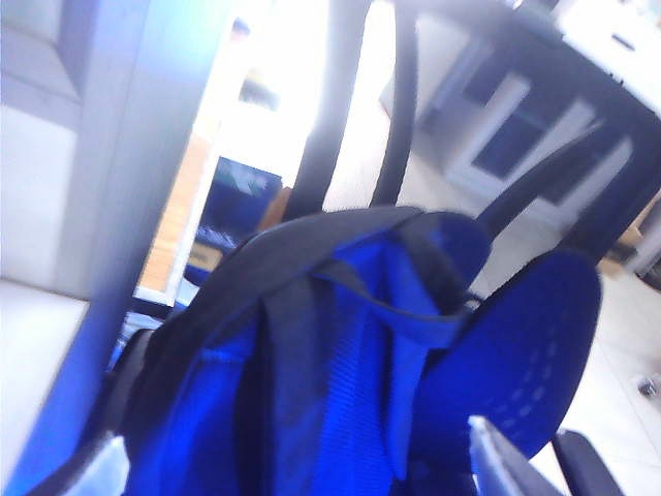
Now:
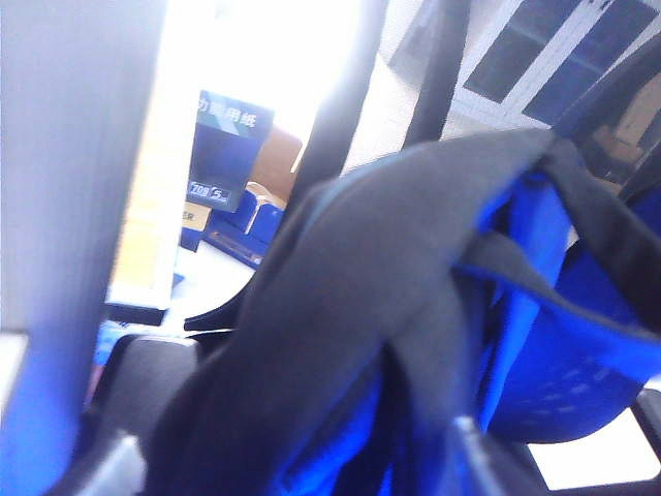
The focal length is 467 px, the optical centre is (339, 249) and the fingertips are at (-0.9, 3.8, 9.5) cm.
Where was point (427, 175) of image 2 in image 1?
[306, 229]
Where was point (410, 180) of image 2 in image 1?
[296, 231]
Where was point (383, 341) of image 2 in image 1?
[258, 297]
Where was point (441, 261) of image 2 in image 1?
[299, 269]
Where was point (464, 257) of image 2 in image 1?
[315, 269]
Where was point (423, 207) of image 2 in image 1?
[296, 244]
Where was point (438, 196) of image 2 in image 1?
[306, 239]
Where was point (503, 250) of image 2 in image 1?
[341, 269]
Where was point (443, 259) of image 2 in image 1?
[300, 268]
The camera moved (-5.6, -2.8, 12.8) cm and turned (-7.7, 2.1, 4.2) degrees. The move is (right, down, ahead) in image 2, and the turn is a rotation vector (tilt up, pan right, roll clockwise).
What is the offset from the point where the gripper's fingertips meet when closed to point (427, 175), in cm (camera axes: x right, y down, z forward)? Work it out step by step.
Match in image 1: (306, 229)
Lens distortion: small
Corrected for the turn = (306, 229) rotated by (7.7, -2.1, -4.2) degrees = (284, 168)
Shift in x = 284 − 427 = -143 px
Pixels from centre = 284 − 339 = -55 px
Depth = (focal length × move right − pixels from centre × move ahead) / shift = (467 × (-5.6) − (-55) × 12.8) / (-143) = (-2615.2 − (-704)) / (-143) = -1911.2 / (-143) = 13.4 cm
Right of the camera = (x − centre x) × depth / focal length = (427 − 339) × 13.4 / 467 = 2.5 cm
Down from the camera = (y − centre y) × depth / focal length = (175 − 249) × 13.4 / 467 = -2.1 cm
From the fingertips = (right, down, depth) − fingertips = (2.5, -2.1, 13.4) − (-0.9, 3.8, 9.5) = (3.4, -5.9, 3.9) cm
Would closing now pinch that exact spot? no
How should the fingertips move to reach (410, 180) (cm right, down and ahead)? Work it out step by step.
Match in image 1: (296, 231)
Lens distortion: small
Corrected for the turn = (296, 231) rotated by (7.7, -2.1, -4.2) degrees = (274, 171)
Shift in x = 274 − 410 = -136 px
Pixels from centre = 274 − 339 = -65 px
Depth = (focal length × move right − pixels from centre × move ahead) / shift = (467 × (-5.6) − (-65) × 12.8) / (-136) = (-2615.2 − (-832)) / (-136) = -1783.2 / (-136) = 13.1 cm
Right of the camera = (x − centre x) × depth / focal length = (410 − 339) × 13.1 / 467 = 2.0 cm
Down from the camera = (y − centre y) × depth / focal length = (180 − 249) × 13.1 / 467 = -1.9 cm
From the fingertips = (right, down, depth) − fingertips = (2.0, -1.9, 13.1) − (-0.9, 3.8, 9.5) = (2.9, -5.7, 3.6) cm
Would closing now pinch that exact spot? no
